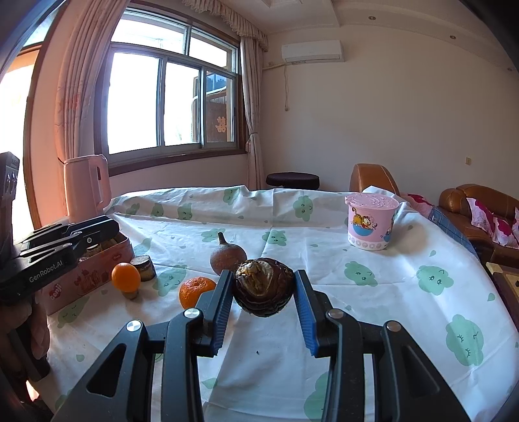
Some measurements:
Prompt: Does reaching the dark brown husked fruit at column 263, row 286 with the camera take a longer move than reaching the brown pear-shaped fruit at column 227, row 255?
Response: No.

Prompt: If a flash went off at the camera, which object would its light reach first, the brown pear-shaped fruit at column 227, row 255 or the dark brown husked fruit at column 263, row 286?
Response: The dark brown husked fruit.

